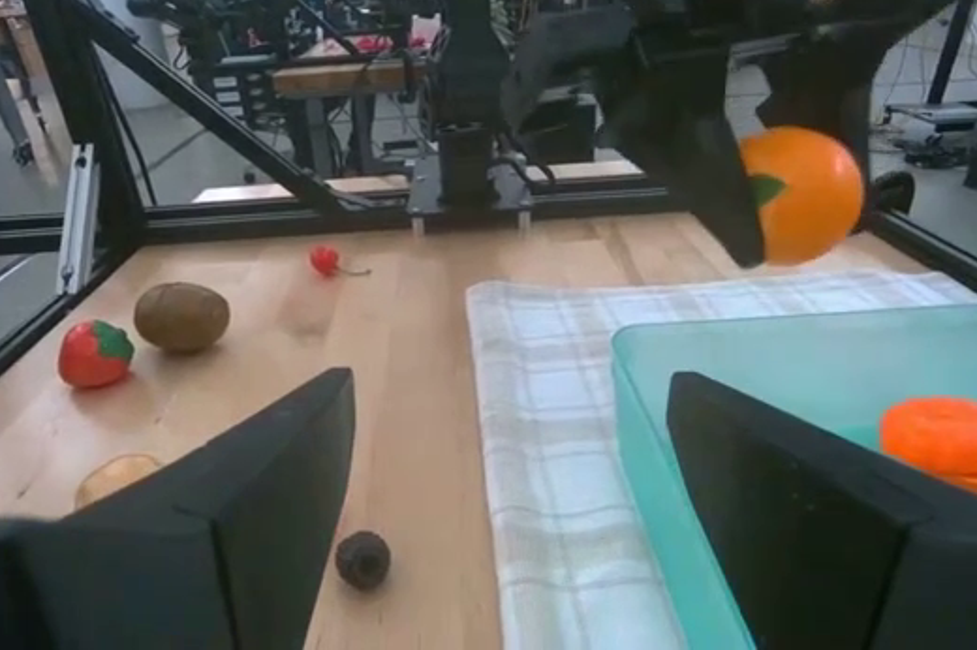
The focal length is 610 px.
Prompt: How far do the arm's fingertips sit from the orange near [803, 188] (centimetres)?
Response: 16.7 centimetres

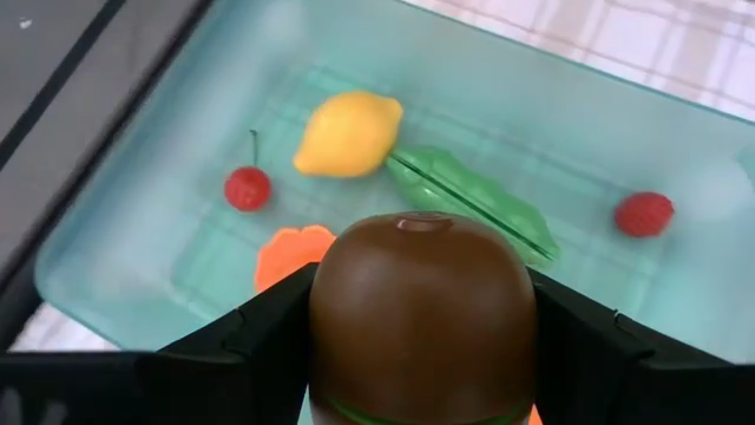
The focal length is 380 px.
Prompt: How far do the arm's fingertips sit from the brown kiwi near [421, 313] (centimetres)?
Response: 4.1 centimetres

